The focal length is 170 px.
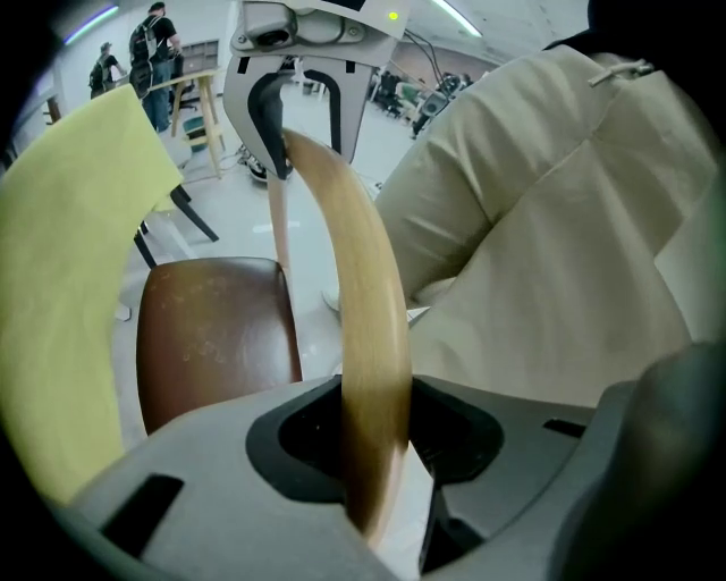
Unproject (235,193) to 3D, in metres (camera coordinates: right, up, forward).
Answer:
(-0.881, 0.645, 0.879)

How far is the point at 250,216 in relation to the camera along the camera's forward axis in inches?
33.86

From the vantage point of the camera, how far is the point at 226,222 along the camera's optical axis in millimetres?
789

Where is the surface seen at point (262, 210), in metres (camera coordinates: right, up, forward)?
(-0.652, 0.495, 0.904)

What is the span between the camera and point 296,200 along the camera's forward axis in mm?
1034

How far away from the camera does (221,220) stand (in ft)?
2.569

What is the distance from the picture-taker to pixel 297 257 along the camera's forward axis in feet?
2.936

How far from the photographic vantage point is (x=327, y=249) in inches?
37.95

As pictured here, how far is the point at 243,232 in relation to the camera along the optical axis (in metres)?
0.809

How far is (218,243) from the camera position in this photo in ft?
2.391

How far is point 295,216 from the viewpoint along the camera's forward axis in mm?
984
